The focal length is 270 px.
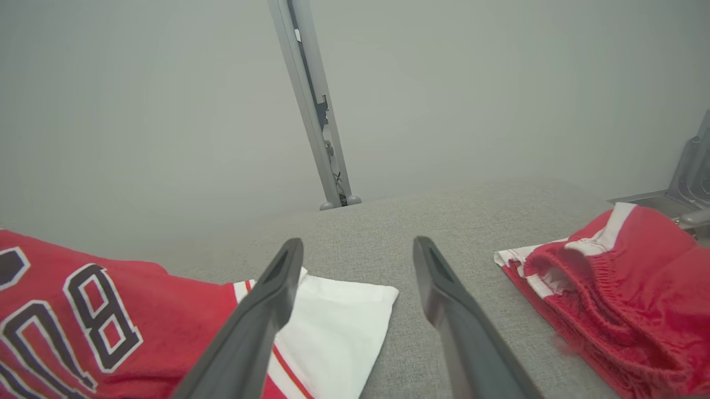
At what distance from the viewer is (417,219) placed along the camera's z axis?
1.196ft

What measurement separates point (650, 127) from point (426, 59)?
61.4 cm

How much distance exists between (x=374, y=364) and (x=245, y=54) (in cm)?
62.7

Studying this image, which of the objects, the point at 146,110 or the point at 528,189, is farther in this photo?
the point at 146,110

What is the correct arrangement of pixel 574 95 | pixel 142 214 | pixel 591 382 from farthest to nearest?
pixel 142 214 > pixel 574 95 > pixel 591 382

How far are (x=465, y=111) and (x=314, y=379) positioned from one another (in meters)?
0.641

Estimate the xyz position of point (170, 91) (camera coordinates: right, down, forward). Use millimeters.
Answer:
(-408, -239, 602)

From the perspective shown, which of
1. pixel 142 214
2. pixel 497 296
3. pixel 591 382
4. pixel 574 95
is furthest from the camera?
pixel 142 214

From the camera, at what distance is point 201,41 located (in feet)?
1.853

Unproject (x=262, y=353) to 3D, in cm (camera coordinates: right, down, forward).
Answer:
(-2.2, 3.8, 6.7)

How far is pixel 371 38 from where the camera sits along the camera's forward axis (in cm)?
58.1

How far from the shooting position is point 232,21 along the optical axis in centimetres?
55.3

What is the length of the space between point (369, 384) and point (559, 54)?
749mm

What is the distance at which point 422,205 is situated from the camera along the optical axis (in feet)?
1.304

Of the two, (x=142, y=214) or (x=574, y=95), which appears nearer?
(x=574, y=95)

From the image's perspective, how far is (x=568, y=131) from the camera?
2.188 feet

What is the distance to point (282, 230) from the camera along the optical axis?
16.19 inches

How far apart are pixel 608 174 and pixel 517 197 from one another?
0.589 m

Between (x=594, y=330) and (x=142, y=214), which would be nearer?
(x=594, y=330)

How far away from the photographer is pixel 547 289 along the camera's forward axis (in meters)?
0.204

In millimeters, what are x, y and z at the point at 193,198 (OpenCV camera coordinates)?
(-419, -2, 716)

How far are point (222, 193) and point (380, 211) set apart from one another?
0.492 m

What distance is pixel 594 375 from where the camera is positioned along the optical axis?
163mm
